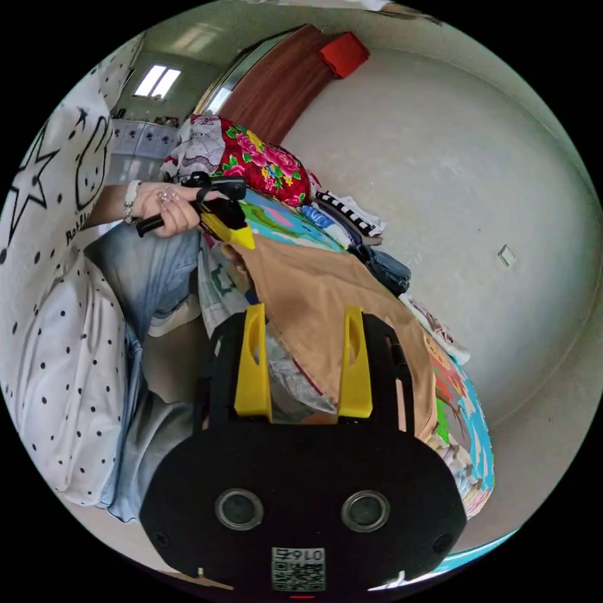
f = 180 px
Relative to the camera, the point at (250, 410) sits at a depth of 0.059 meters.
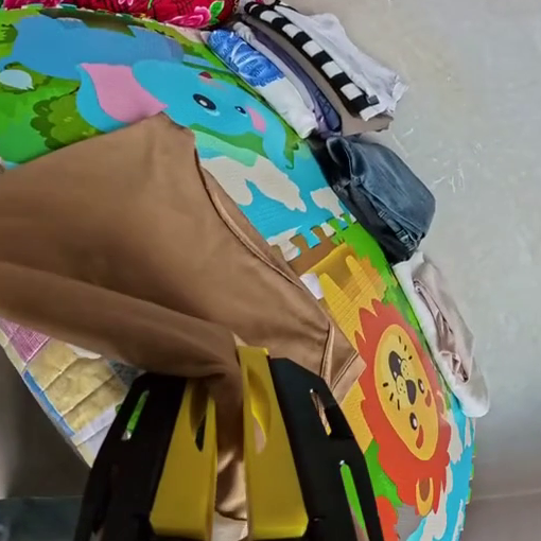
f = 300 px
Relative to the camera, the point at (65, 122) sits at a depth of 0.368 meters.
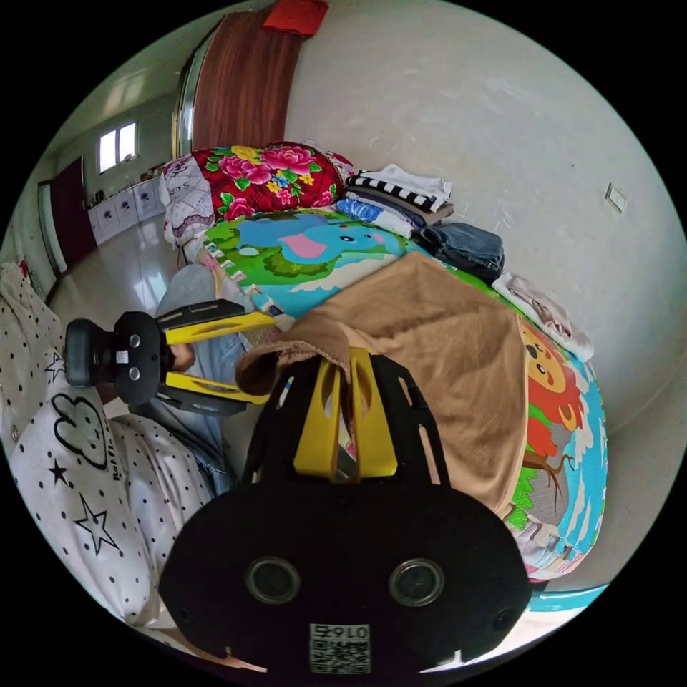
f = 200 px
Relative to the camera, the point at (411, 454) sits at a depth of 0.062 meters.
